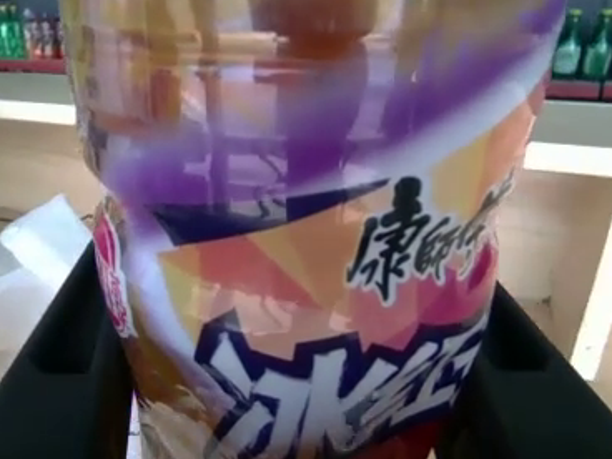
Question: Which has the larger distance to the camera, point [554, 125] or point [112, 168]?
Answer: Point [554, 125]

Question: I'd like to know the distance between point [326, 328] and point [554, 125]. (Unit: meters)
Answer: 0.398 m

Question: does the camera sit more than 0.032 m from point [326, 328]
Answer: Yes

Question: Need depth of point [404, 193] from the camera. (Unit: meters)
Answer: 0.063 m

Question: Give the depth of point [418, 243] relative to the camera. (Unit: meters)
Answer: 0.067 m

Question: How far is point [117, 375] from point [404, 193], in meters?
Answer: 0.052 m

